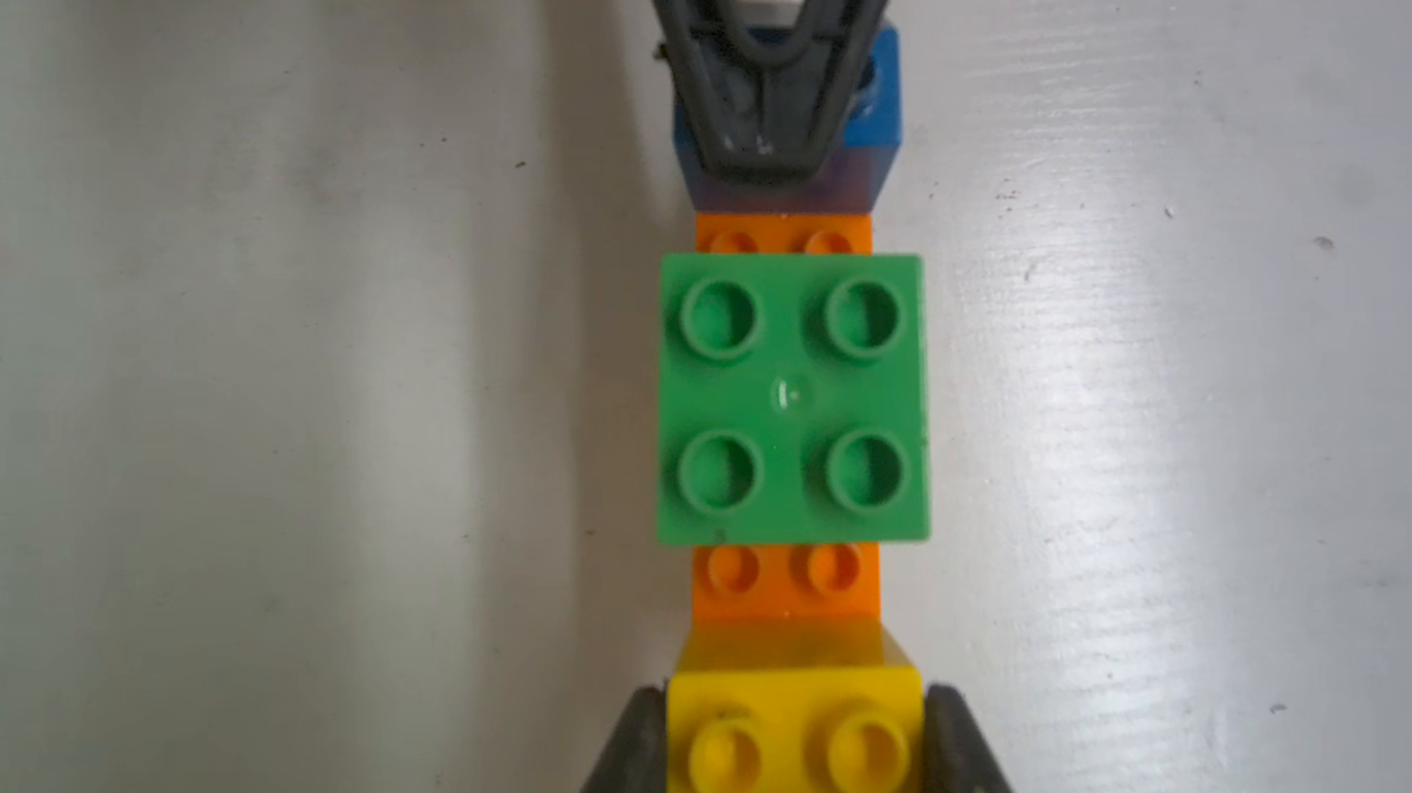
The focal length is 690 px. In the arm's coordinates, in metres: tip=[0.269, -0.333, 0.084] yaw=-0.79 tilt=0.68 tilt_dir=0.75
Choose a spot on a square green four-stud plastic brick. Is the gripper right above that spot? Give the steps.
Square green four-stud plastic brick: pixel (796, 436)
Going straight down, the gripper lands at: (798, 723)
Offset right in the picture ~ 0.000 m
Offset up in the picture ~ 0.035 m
Picture right, in the arm's axes = (cos(yaw), sin(yaw)) = (cos(-0.79), sin(-0.79)) = (0.704, -0.710)
Picture up, in the arm's axes = (-sin(yaw), cos(yaw)) = (0.710, 0.704)
Move = offset right * picture right + offset up * picture up = 0.000 * (0.704, -0.710) + 0.035 * (0.710, 0.704) = (0.025, 0.025) m
Goal = tip + move = (0.269, -0.333) + (0.025, 0.025) = (0.294, -0.308) m
Distance to move = sqrt(0.025**2 + 0.025**2) = 0.035 m
Lined up (within 0.02 m)? 0.035 >= 0.02, so no
